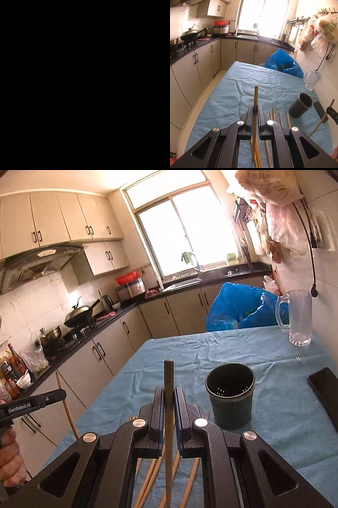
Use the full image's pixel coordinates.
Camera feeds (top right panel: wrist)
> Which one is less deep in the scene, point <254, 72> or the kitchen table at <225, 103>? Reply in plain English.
Looks like the kitchen table at <225, 103>.
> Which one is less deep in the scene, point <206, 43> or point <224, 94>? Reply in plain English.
Looks like point <224, 94>.
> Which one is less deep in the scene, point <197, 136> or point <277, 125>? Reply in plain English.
Looks like point <277, 125>.
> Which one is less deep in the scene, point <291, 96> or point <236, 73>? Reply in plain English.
Looks like point <291, 96>.
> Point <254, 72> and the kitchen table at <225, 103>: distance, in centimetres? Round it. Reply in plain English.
Somewhere around 30 cm.
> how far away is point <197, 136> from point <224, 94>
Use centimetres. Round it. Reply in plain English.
Just about 23 cm.
